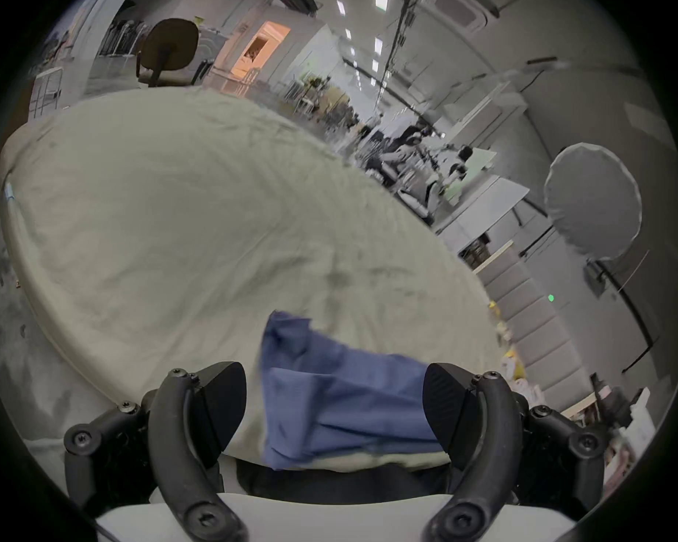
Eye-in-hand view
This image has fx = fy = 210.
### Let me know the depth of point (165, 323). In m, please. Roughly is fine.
About 0.12m.

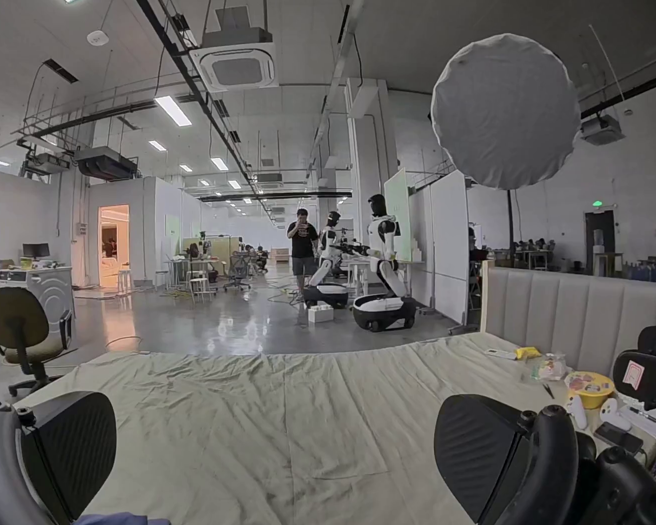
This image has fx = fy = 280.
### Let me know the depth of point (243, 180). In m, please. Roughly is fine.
About 8.17m.

